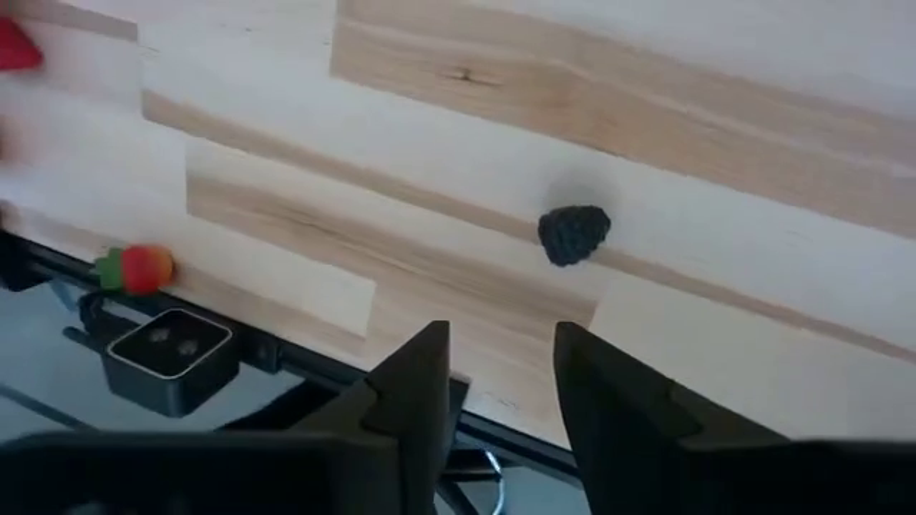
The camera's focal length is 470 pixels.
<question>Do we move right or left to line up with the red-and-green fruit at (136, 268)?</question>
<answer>Left.</answer>
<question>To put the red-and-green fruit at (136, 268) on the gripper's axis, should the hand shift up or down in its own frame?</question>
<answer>Down.</answer>
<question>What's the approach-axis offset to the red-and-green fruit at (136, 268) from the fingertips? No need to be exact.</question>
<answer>~13 centimeters.</answer>
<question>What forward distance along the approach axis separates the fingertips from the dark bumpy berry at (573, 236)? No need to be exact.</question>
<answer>~7 centimeters.</answer>
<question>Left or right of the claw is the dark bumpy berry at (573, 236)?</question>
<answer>Right.</answer>
